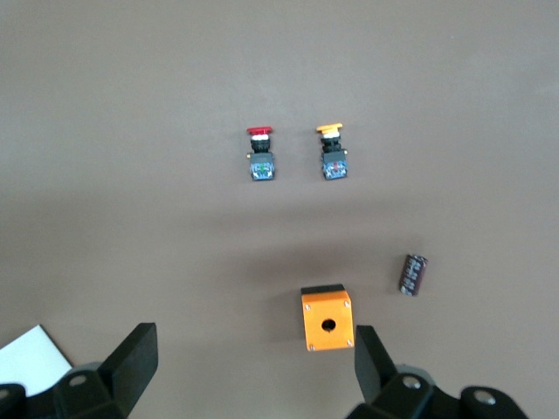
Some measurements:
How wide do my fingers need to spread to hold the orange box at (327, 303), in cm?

About 7.0 cm.

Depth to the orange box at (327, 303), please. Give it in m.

It's 0.502 m away.

